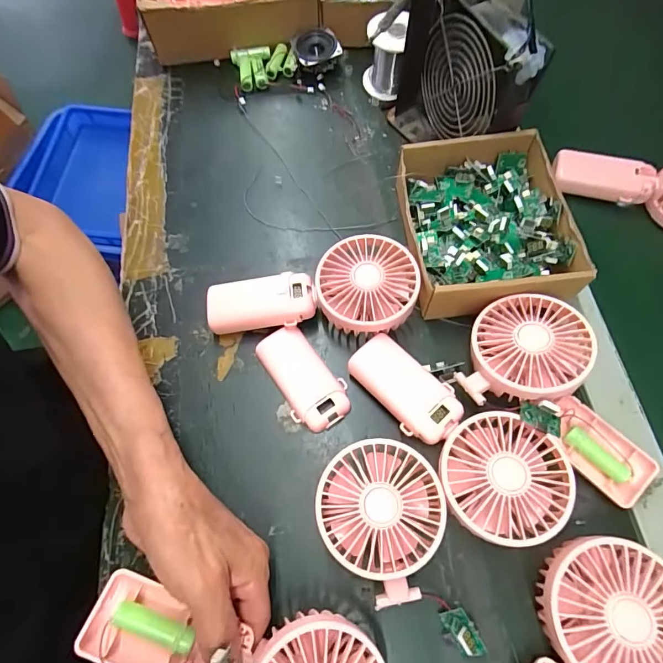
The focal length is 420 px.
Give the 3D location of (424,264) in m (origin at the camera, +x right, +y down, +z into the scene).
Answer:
(0.080, -0.058, 0.360)

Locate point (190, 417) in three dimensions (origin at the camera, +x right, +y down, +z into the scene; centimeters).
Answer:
(-12.1, 7.4, 36.0)

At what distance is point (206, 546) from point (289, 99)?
481 millimetres

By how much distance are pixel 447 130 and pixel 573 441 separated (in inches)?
12.81

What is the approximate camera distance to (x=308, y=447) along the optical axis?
34.6cm

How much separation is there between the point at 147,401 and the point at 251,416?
100mm

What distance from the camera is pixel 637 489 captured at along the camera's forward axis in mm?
310

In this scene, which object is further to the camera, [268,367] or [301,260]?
[301,260]

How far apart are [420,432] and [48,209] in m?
0.340

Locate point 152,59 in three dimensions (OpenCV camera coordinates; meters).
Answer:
(-0.228, -0.347, 0.533)

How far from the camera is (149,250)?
42.0cm

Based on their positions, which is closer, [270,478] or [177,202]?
[270,478]

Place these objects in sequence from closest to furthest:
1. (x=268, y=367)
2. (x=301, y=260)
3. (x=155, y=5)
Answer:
(x=268, y=367)
(x=301, y=260)
(x=155, y=5)

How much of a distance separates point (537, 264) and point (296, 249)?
8.83 inches

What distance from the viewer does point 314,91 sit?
502mm

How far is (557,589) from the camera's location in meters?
0.266

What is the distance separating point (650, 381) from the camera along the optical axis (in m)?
0.498

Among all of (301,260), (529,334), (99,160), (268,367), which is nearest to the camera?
(529,334)

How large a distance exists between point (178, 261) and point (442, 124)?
1.012 ft

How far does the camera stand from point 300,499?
330mm

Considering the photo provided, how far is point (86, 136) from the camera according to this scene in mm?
1020

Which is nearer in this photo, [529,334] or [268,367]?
[529,334]

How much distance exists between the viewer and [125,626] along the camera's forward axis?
246 millimetres
